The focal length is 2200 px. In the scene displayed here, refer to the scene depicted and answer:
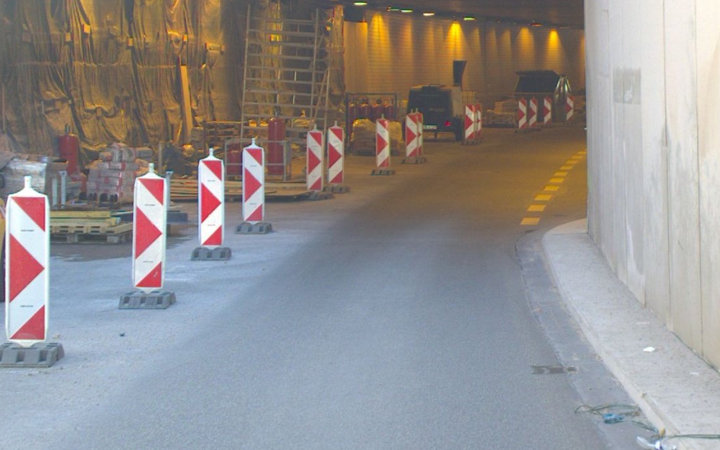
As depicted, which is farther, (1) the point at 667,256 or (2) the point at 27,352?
(1) the point at 667,256

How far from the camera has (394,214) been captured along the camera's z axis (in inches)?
1329

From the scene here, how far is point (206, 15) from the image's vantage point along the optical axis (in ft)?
161

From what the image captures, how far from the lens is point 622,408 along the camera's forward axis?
42.9 ft

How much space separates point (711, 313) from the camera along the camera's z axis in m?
15.1

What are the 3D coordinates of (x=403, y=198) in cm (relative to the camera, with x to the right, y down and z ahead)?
(75, -46, 3804)

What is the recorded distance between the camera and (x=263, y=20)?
56.1m

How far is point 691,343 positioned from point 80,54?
23257 millimetres

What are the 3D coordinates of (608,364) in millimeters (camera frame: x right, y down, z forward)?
(1739, 972, 15427)

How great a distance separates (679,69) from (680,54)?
0.55 feet

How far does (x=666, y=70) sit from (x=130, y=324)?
4910mm

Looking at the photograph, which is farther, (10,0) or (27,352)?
(10,0)

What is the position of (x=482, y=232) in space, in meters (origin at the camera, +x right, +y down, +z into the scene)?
(1.69, 0.09, 30.33)

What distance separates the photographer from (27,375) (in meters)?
14.7

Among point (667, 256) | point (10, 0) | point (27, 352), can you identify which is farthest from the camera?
point (10, 0)

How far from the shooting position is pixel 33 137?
112ft

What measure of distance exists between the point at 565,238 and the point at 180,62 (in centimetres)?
1986

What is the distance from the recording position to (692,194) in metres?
16.1

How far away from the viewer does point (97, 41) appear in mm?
38999

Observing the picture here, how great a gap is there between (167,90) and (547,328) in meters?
27.4

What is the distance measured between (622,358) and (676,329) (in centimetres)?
138

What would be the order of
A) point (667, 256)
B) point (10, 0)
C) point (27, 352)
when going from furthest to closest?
point (10, 0)
point (667, 256)
point (27, 352)
